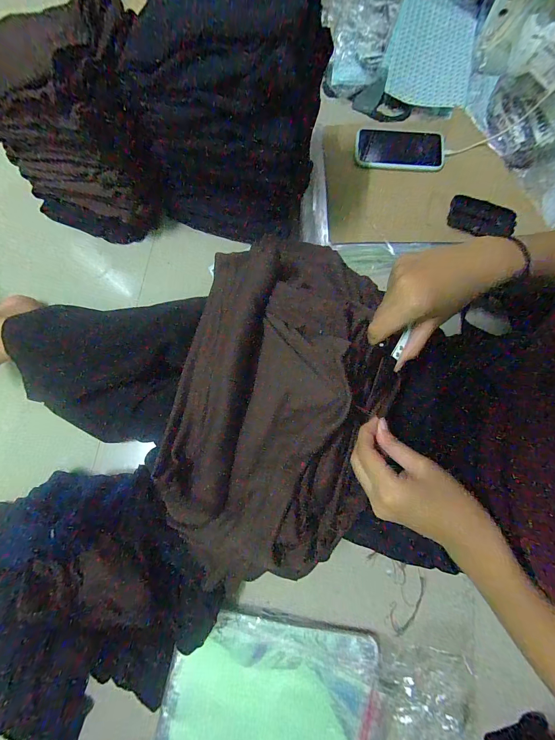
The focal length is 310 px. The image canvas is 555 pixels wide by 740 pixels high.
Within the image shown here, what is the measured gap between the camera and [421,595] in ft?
1.476

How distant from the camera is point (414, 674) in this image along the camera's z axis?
0.399m

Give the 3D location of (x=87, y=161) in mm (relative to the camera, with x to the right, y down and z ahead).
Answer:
(-282, -309, 455)

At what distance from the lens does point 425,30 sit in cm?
67.4

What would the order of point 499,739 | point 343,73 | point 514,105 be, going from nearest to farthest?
point 499,739 → point 514,105 → point 343,73

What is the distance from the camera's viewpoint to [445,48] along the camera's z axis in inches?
27.69

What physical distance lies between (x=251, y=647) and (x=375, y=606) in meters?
0.183

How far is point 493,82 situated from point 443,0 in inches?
7.74

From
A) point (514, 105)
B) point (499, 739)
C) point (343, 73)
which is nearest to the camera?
point (499, 739)

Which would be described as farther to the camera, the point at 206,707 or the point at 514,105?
the point at 514,105

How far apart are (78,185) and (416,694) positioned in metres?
0.876

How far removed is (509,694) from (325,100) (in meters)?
1.025

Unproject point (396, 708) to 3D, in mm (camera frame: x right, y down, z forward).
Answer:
(152, 431, 391)

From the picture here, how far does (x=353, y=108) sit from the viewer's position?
25.17 inches

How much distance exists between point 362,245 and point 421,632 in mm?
606

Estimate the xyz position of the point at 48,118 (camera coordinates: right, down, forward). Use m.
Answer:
(-0.297, -0.327, 0.398)

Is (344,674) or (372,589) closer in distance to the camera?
(344,674)

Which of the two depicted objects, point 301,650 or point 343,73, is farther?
point 343,73

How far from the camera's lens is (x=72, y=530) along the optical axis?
0.398 m

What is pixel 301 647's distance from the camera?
16.59 inches

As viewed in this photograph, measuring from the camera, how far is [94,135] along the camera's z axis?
433mm

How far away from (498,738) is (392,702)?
5.67 inches

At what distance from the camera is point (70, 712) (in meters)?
0.409
